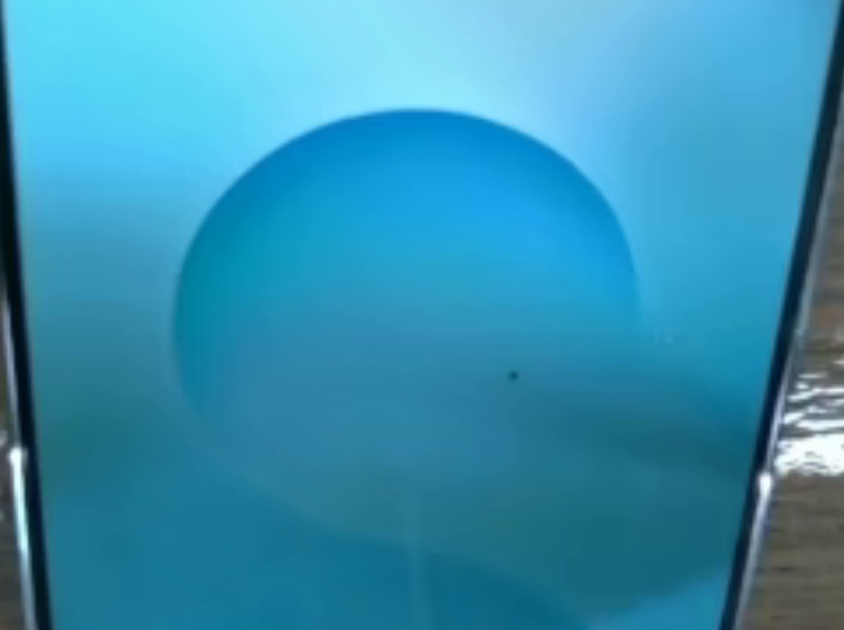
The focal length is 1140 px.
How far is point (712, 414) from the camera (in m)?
0.104
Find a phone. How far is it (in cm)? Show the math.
Location: (425, 19)
Edge pixels: (1, 283), (807, 283)
Apparent size = 807 - 1 = 806 px
Real size ~ 7.0 cm
Depth = focal length * real size / apparent size = 1140 * 7.0 / 806 = 9.9 cm
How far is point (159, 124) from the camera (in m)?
0.092
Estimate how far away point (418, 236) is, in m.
0.096
